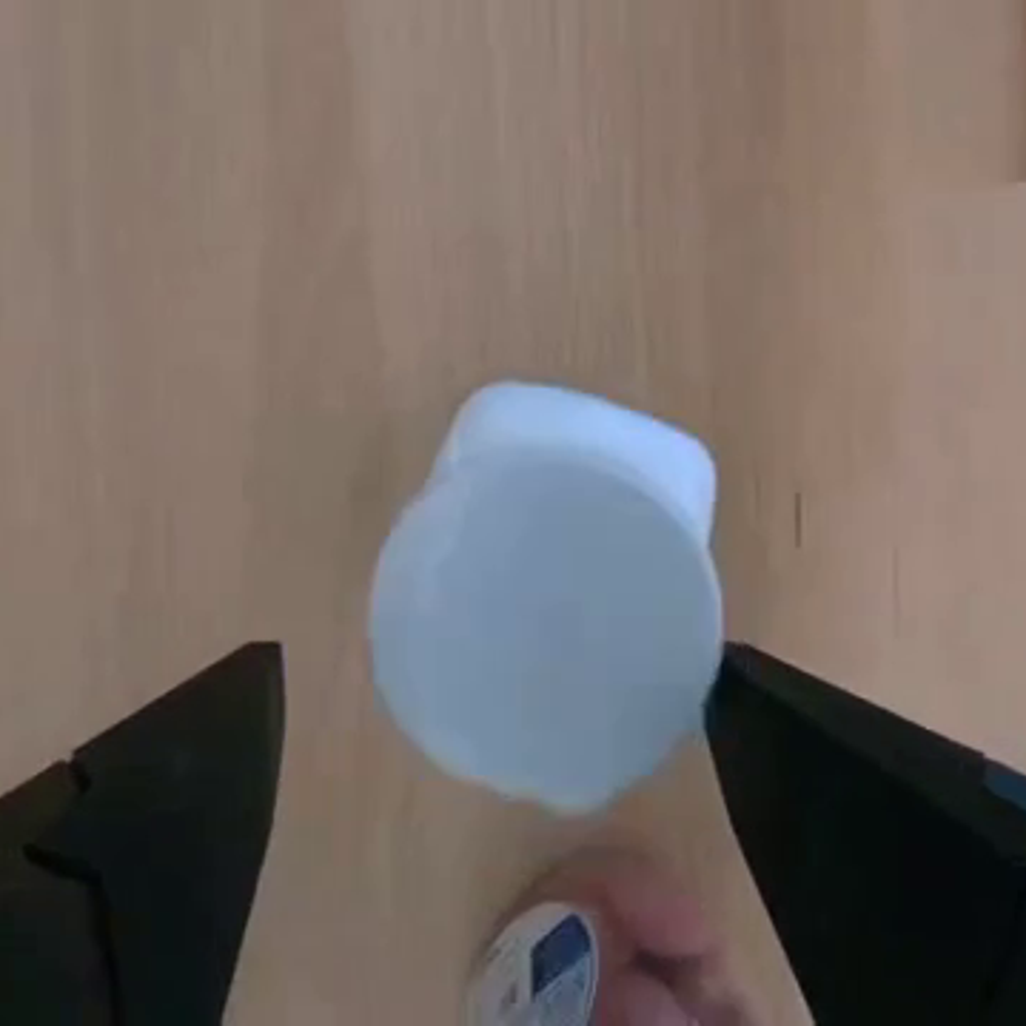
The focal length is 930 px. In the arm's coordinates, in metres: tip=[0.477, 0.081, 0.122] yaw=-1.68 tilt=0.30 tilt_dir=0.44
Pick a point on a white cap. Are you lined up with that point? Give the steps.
White cap: pixel (545, 597)
Spot straight below the gripper: (509, 676)
Gap right in the image ≈ 0.004 m
Gap up in the image ≈ 0.009 m
Image right, in the arm's axes = (cos(yaw), sin(yaw)) = (cos(-1.68), sin(-1.68)) = (-0.109, -0.994)
Image up, in the arm's axes = (-sin(yaw), cos(yaw)) = (0.994, -0.109)
Move = gap right · image right + gap up · image up = 0.004 · (-0.109, -0.994) + 0.009 · (0.994, -0.109) = (0.009, -0.005) m
Target = tip + move = (0.477, 0.081) + (0.009, -0.005) = (0.486, 0.076) m
Distance to move = √(0.009² + (-0.005)²) = 0.010 m
Lined up (within 0.02 m)? 0.010 < 0.02, so yes
